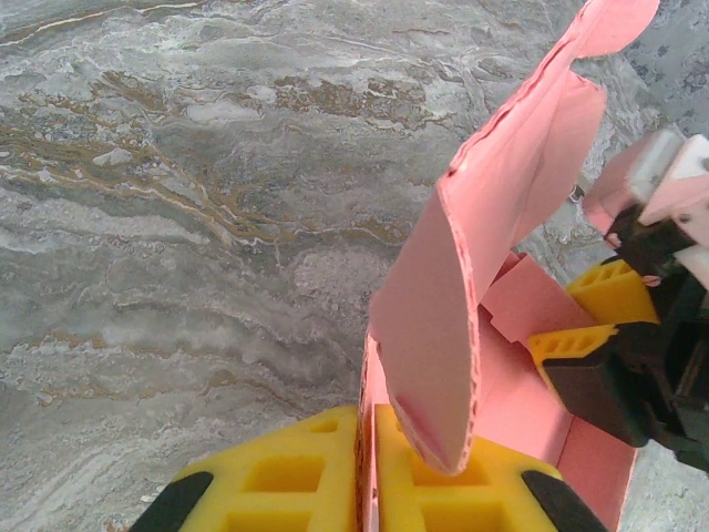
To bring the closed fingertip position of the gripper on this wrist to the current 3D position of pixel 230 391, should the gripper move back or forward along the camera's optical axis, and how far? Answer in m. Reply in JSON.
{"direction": "forward", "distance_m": 0.094}

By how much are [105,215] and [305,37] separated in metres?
0.181

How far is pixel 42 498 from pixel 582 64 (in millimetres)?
555

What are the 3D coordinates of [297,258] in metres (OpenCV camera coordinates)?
(-0.032, -0.004, 0.226)

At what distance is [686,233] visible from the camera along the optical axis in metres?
0.139

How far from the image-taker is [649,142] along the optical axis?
0.503ft

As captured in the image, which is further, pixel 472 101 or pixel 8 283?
pixel 472 101

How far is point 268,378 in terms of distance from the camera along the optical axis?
19.6 centimetres

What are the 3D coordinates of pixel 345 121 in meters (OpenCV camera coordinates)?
(-0.009, -0.093, 0.277)

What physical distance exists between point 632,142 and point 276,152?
15.56 inches

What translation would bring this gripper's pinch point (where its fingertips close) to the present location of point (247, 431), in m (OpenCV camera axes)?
(-0.049, 0.035, 0.091)

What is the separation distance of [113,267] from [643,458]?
333mm

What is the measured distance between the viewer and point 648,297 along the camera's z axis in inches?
8.07

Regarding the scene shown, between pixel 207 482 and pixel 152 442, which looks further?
pixel 152 442

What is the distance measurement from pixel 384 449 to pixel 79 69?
0.774 feet

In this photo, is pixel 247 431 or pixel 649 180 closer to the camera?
pixel 649 180

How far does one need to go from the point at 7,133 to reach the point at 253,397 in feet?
0.510

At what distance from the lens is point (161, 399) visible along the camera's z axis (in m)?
0.174

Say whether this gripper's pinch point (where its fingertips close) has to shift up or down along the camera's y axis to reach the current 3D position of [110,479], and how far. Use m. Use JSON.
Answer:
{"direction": "down", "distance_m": 0.043}

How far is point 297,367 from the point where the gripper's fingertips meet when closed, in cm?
11.6

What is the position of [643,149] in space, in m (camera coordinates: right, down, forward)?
(0.100, -0.042, 0.153)

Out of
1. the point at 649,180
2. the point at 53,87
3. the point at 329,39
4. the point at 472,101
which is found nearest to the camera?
the point at 649,180

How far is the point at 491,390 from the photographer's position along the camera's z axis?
229 mm

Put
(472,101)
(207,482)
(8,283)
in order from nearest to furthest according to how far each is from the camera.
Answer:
1. (207,482)
2. (8,283)
3. (472,101)

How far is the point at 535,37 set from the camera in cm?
44.1

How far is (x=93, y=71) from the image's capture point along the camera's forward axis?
213 mm

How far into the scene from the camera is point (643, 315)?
21.4 centimetres
